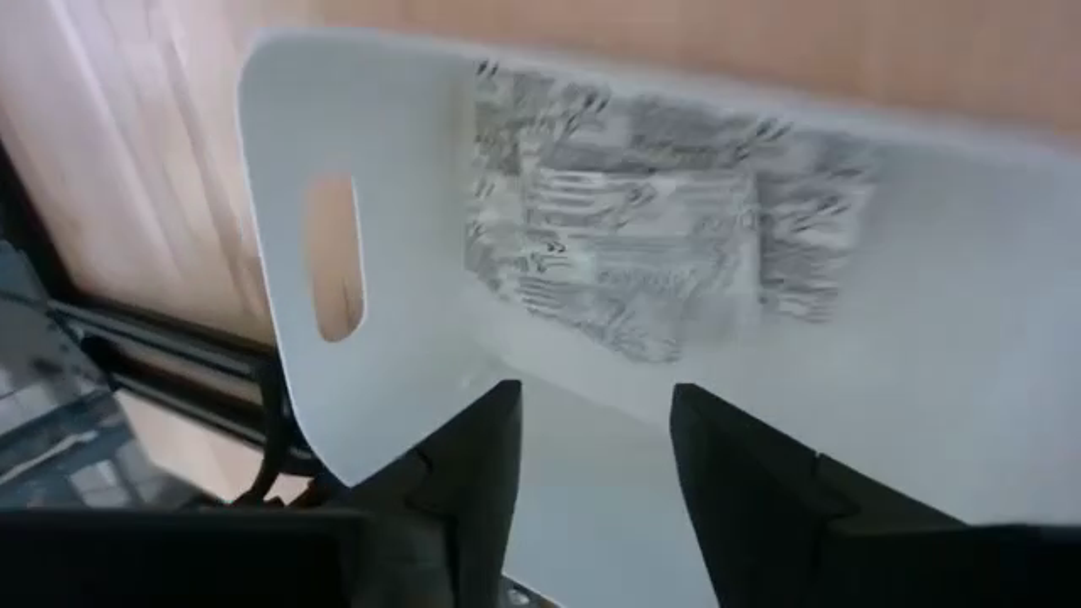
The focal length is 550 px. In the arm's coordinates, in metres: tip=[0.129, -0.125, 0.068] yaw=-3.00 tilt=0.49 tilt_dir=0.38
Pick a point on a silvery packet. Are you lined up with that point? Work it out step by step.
Silvery packet: at (634, 222)
Spot straight below the gripper: (692, 270)
Gap right in the image ≈ -0.019 m
Gap up in the image ≈ 0.013 m
Image right, in the arm's axes = (cos(yaw), sin(yaw)) = (cos(-3.00), sin(-3.00)) = (-0.990, -0.141)
Image up, in the arm's axes = (-sin(yaw), cos(yaw)) = (0.141, -0.990)
Move = gap right × image right + gap up × image up = -0.019 × (-0.990, -0.141) + 0.013 × (0.141, -0.990) = (0.021, -0.010) m
Target = tip + move = (0.129, -0.125) + (0.021, -0.010) = (0.150, -0.135) m
Distance to move = √(0.021² + (-0.010)²) = 0.023 m
Lined up (within 0.02 m)? 0.023 ≥ 0.02, so no
